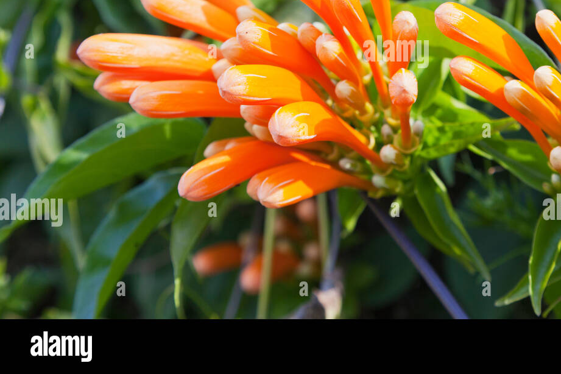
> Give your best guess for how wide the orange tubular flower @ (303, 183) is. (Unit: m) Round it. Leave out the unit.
0.01
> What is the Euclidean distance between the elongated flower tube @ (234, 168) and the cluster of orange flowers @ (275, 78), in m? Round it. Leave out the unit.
0.03
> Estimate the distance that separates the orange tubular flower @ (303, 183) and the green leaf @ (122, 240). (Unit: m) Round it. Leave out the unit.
0.08
